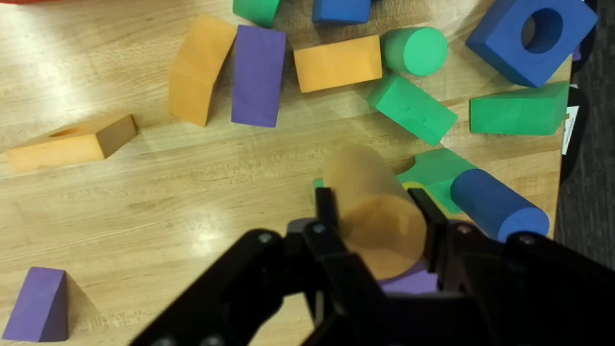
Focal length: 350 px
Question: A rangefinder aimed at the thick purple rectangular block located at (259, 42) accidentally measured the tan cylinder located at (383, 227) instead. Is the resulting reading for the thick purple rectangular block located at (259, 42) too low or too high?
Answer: too low

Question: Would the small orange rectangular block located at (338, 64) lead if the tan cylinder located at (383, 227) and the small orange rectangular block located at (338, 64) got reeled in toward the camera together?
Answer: no

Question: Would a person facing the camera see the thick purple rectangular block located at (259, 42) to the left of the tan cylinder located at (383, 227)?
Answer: no

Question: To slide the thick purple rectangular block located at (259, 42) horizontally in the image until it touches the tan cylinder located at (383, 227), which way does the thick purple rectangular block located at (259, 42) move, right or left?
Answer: right

